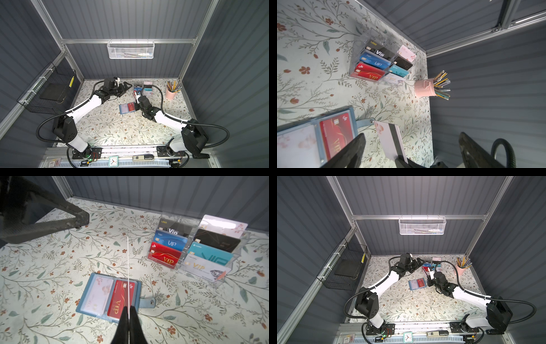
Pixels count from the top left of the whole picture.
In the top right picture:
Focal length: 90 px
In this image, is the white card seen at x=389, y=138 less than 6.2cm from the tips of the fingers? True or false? false
